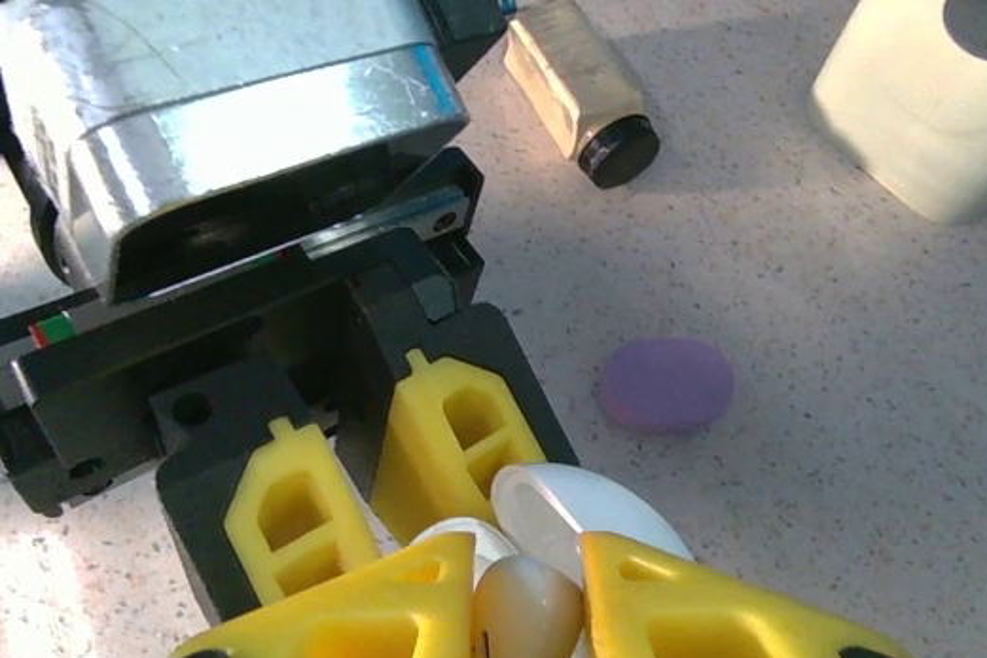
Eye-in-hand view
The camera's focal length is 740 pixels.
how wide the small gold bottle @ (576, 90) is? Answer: ~5.3cm
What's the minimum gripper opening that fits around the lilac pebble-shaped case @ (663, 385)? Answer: ~4.3cm
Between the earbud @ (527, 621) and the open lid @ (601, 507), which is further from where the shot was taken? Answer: the open lid
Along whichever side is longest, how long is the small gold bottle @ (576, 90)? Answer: ~11.1cm
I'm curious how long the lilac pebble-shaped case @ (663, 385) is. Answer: ~6.1cm
